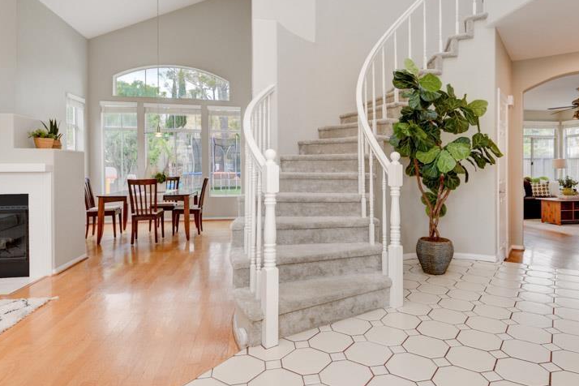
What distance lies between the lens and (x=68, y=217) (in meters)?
4.32

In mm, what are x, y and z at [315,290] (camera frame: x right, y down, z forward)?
(179, 610, 2371)

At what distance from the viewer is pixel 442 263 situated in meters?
3.26

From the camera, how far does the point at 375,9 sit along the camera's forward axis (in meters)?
4.80

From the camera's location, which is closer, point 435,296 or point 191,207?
point 435,296

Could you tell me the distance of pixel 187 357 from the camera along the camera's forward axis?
84.9 inches

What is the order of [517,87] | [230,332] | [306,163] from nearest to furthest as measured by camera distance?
[230,332] → [306,163] → [517,87]

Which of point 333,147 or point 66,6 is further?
point 66,6

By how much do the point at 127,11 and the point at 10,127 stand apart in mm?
3987

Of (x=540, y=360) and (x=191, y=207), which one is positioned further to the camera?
(x=191, y=207)

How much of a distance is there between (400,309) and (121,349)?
1739 millimetres

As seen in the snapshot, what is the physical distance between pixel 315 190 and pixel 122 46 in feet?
19.8

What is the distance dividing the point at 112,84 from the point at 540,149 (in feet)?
34.2

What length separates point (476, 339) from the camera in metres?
2.07

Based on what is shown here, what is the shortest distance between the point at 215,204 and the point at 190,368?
5.93m

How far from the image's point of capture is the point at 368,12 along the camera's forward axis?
477 centimetres

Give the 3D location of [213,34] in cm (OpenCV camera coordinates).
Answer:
(-151, -325, 759)

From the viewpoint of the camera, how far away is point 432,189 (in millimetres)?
3350

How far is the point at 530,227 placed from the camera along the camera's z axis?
6.32m

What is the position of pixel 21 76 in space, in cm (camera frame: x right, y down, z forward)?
(-362, -162, 547)

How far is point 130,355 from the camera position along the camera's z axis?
2219mm

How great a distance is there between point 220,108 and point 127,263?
4.20m

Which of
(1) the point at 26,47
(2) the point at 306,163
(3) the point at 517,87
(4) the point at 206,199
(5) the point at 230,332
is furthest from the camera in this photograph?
(4) the point at 206,199
